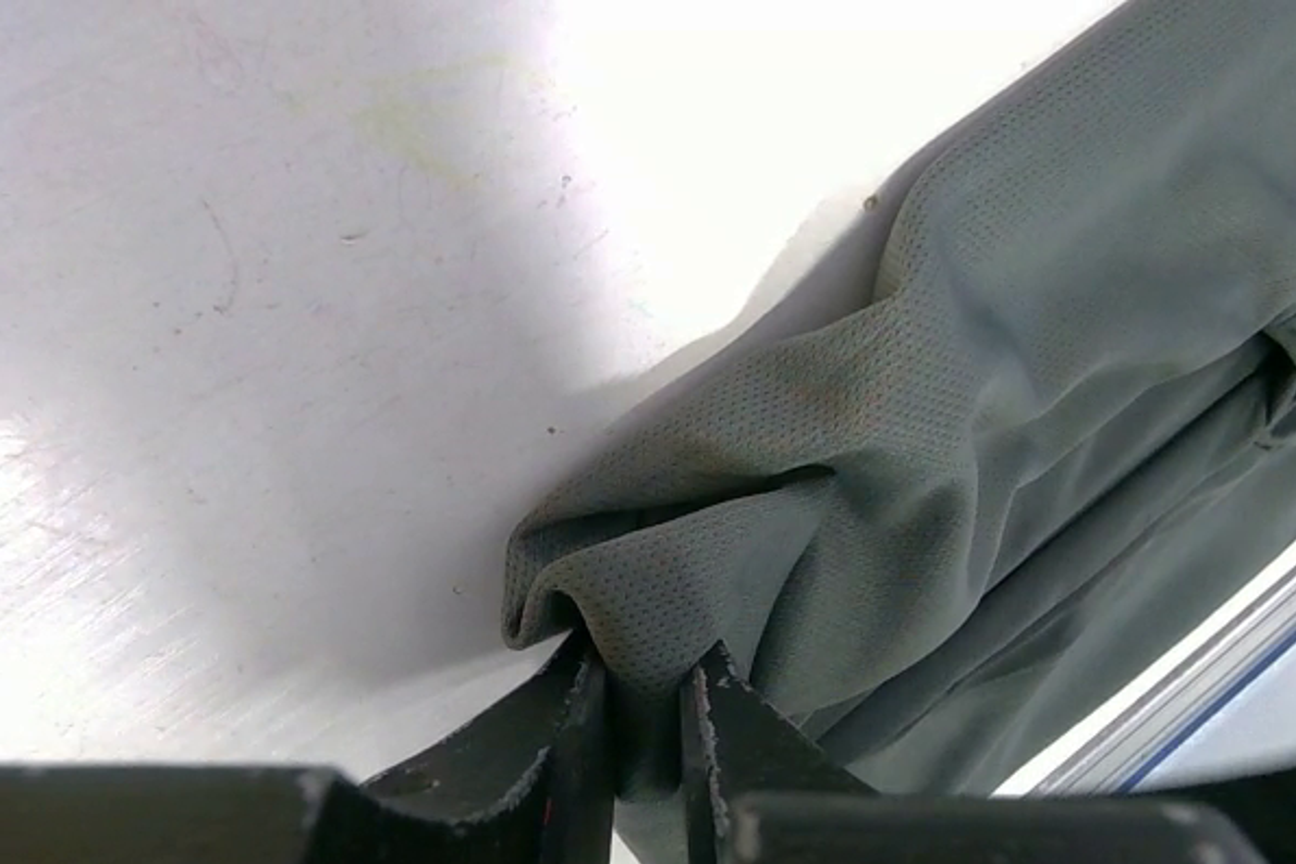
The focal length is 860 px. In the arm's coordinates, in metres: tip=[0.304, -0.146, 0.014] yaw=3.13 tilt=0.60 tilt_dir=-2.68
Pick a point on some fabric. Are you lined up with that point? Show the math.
Fabric: pixel (944, 510)
Spot straight below the gripper: (632, 603)
Error right in the picture ≈ 0.054 m
Error up in the picture ≈ 0.014 m
Picture right, in the arm's axes = (cos(yaw), sin(yaw)) = (cos(3.13), sin(3.13)) = (-1.000, 0.012)
Picture up, in the arm's axes = (-sin(yaw), cos(yaw)) = (-0.012, -1.000)
Move = error right × picture right + error up × picture up = 0.054 × (-1.000, 0.012) + 0.014 × (-0.012, -1.000) = (-0.054, -0.013) m
New position = tip + move = (0.304, -0.146) + (-0.054, -0.013) = (0.250, -0.159) m
Length of the move = √((-0.054)² + (-0.013)²) = 0.056 m
Lined up (within 0.02 m)? 0.056 ≥ 0.02, so no
